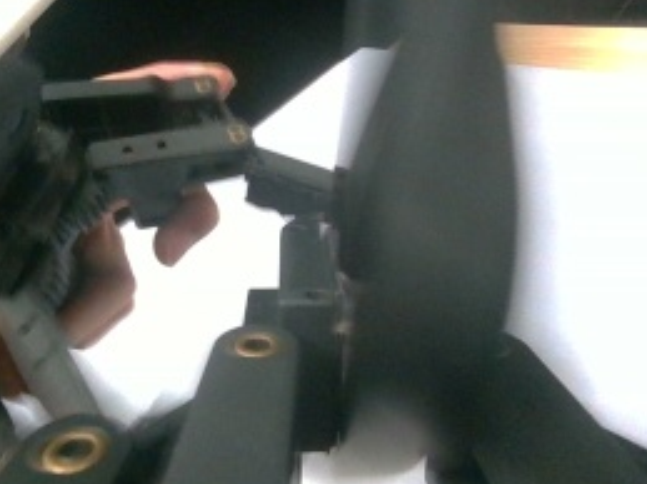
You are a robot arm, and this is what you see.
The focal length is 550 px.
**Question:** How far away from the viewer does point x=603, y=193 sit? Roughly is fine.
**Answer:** Approx. 33 cm

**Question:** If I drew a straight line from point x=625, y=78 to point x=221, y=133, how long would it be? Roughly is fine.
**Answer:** Approx. 35 cm

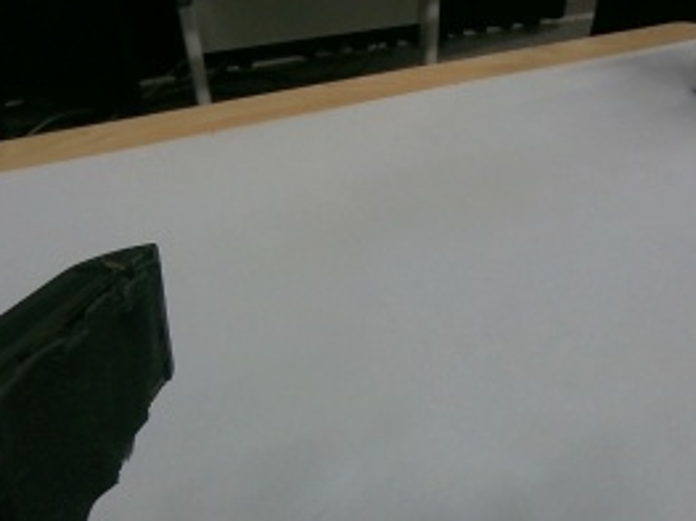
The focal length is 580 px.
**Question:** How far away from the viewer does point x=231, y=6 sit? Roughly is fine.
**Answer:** Approx. 163 cm

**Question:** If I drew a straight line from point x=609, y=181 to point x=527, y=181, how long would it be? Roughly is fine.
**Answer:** Approx. 5 cm

